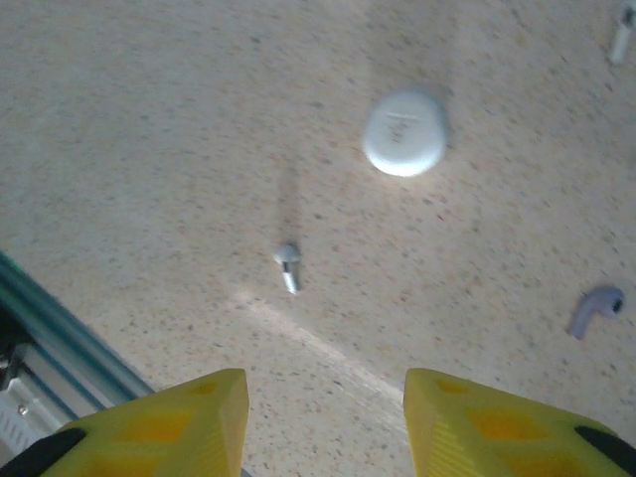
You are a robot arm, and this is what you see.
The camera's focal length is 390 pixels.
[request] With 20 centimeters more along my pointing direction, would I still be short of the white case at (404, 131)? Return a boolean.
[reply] False
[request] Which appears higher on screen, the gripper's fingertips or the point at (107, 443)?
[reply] The gripper's fingertips
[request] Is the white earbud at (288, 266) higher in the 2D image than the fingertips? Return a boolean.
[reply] True
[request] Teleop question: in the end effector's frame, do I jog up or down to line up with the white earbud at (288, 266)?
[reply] Down
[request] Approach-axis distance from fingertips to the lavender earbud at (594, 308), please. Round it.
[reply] 10 centimeters
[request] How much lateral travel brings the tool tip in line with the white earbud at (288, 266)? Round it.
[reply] 2 centimeters left
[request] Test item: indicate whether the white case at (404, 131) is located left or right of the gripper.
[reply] Right
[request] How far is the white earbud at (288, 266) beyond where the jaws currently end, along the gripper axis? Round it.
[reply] 16 centimeters
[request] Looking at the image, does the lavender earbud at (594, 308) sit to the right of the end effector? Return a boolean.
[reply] True
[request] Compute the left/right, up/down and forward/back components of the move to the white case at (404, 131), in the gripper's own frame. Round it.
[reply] 5 centimeters right, 3 centimeters up, 15 centimeters forward
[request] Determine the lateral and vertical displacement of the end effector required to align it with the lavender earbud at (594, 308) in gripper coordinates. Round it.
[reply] 14 centimeters right, 5 centimeters down
